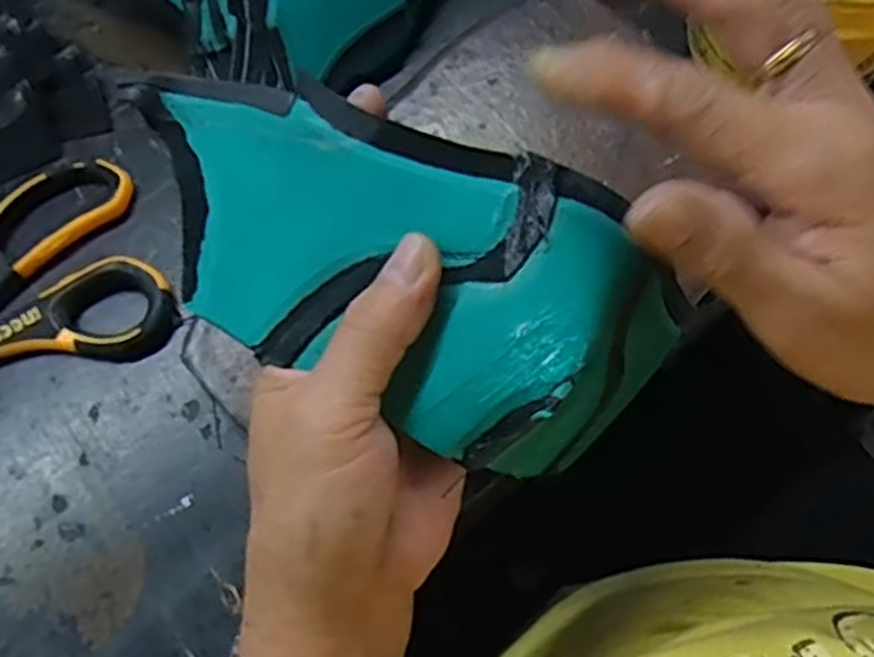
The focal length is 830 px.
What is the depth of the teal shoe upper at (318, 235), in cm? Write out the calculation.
Opposite edges: (127, 80), (670, 350)
Real size ~ 19.1 cm
Apparent size = sqrt((670 - 127)**2 + (350 - 80)**2) = 606 px
Depth = focal length * real size / apparent size = 830 * 19.1 / 606 = 26.2 cm
